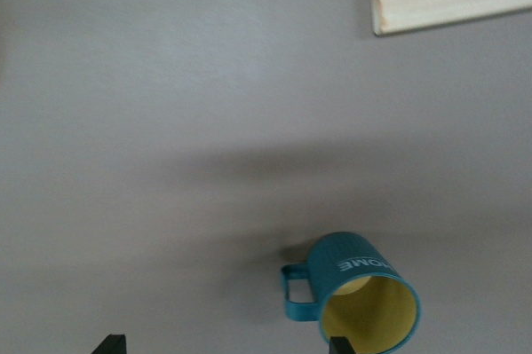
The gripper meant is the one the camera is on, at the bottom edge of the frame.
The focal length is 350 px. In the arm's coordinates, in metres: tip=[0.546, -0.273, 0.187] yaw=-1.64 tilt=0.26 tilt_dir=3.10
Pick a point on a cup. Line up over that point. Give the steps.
Cup: at (365, 303)
Spot straight below the gripper: (238, 209)
Offset right in the image ~ 0.127 m
Offset up in the image ~ -0.091 m
Image right, in the arm's axes = (cos(yaw), sin(yaw)) = (cos(-1.64), sin(-1.64)) = (-0.069, -0.998)
Image up, in the arm's axes = (-sin(yaw), cos(yaw)) = (0.998, -0.069)
Move = offset right * image right + offset up * image up = 0.127 * (-0.069, -0.998) + (-0.091) * (0.998, -0.069) = (-0.100, -0.120) m
New position = tip + move = (0.546, -0.273) + (-0.100, -0.120) = (0.446, -0.393) m
Length of the move = sqrt((-0.100)**2 + (-0.120)**2) = 0.156 m
Lined up to begin with (within 0.02 m)? 0.156 >= 0.02, so no
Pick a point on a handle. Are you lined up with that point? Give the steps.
Handle: at (297, 310)
Spot straight below the gripper: (238, 209)
Offset right in the image ~ 0.050 m
Offset up in the image ~ -0.063 m
Image right, in the arm's axes = (cos(yaw), sin(yaw)) = (cos(-1.64), sin(-1.64)) = (-0.069, -0.998)
Image up, in the arm's axes = (-sin(yaw), cos(yaw)) = (0.998, -0.069)
Move = offset right * image right + offset up * image up = 0.050 * (-0.069, -0.998) + (-0.063) * (0.998, -0.069) = (-0.066, -0.046) m
New position = tip + move = (0.546, -0.273) + (-0.066, -0.046) = (0.480, -0.319) m
Length of the move = sqrt((-0.066)**2 + (-0.046)**2) = 0.080 m
Lined up (within 0.02 m)? 0.080 >= 0.02, so no
